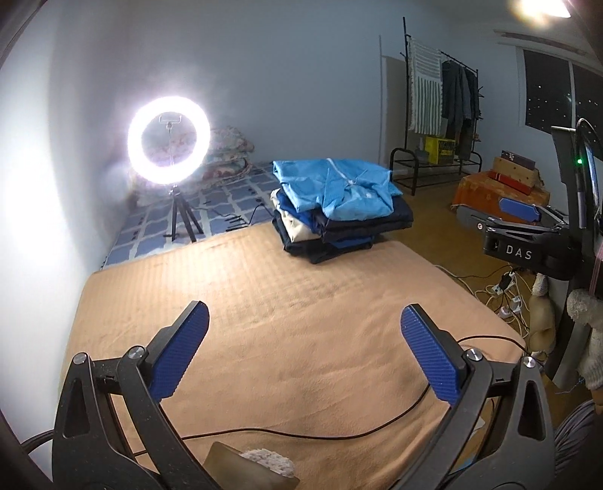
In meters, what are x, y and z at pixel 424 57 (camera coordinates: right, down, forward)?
(1.066, -1.586, 1.347)

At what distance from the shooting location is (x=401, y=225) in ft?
1.88

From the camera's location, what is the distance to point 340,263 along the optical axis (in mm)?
576

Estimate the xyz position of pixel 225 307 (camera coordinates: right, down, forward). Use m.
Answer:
(-0.163, 0.145, 0.463)

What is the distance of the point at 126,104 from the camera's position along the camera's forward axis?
102.0 cm

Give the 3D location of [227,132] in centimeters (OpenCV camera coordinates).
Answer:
(-38.7, -56.3, 108.5)

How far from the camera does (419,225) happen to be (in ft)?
4.44

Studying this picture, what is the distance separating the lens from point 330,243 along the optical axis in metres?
0.59

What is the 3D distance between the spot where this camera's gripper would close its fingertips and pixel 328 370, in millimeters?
277

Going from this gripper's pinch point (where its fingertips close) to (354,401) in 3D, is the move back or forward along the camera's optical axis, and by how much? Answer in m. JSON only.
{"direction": "forward", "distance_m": 0.153}

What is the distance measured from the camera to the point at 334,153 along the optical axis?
6.345ft

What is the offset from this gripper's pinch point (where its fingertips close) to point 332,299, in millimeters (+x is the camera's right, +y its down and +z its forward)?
(64, 91, 344)

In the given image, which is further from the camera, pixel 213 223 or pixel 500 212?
pixel 500 212

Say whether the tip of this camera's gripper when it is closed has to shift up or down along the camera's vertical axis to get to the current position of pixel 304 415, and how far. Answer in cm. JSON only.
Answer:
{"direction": "down", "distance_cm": 22.0}

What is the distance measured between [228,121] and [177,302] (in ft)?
4.61

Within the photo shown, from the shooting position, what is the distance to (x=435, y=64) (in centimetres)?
141.4

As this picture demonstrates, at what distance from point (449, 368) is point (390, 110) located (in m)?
2.44

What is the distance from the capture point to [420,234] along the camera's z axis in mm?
1261

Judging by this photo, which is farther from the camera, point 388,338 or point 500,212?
point 500,212

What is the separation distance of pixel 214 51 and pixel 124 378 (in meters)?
1.84

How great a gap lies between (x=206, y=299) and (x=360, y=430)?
1.340 ft

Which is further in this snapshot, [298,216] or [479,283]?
[479,283]

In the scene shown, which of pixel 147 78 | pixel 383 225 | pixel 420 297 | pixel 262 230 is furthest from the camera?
pixel 147 78

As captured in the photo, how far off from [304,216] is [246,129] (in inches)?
50.22

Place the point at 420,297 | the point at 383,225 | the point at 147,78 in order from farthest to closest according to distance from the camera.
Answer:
the point at 147,78 > the point at 383,225 > the point at 420,297

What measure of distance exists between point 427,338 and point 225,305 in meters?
0.45

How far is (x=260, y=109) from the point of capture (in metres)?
1.50
